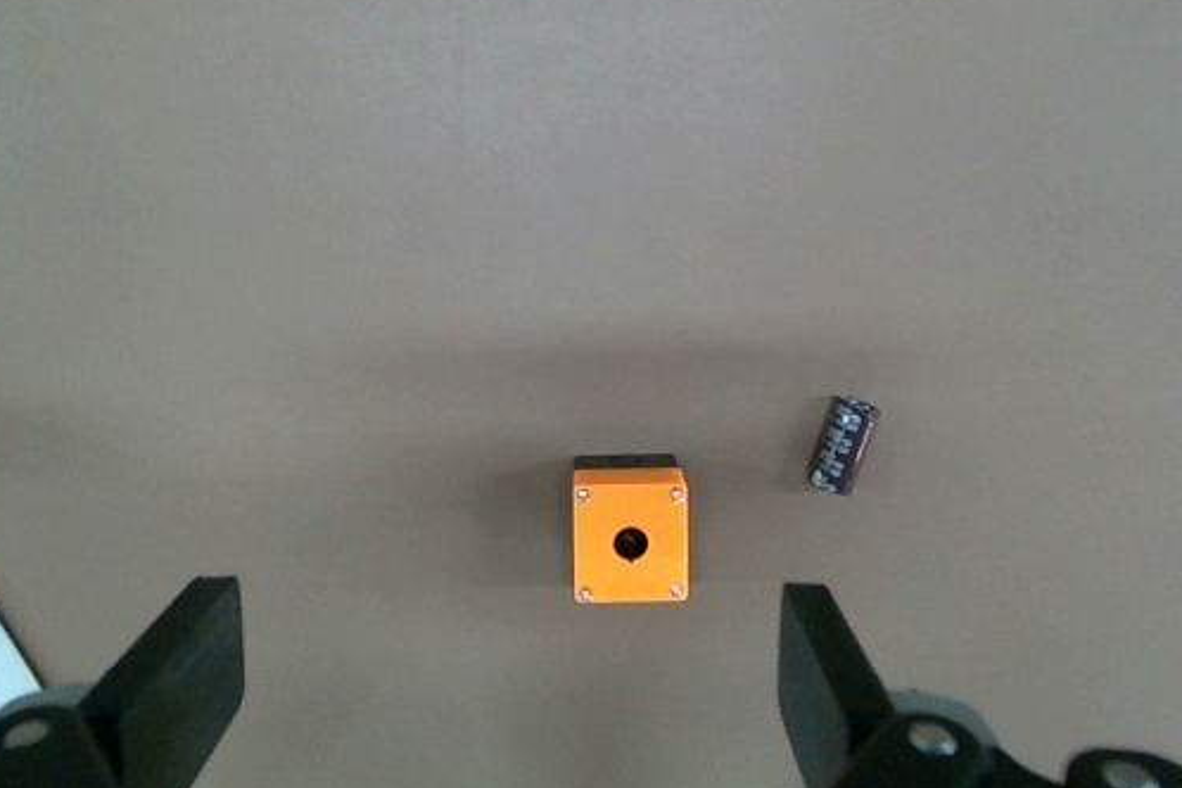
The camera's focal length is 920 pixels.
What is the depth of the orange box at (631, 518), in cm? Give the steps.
Actual size ≈ 9.2 cm
Endpoints: (631, 456), (631, 601)
Size in pixels = 601 − 456 = 145 px
Distance from the camera = focal length × actual size / size in pixels = 920 × 9.2 / 145 = 58.4 cm
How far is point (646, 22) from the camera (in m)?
0.604
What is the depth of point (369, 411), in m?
0.631
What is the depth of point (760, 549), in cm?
64.4
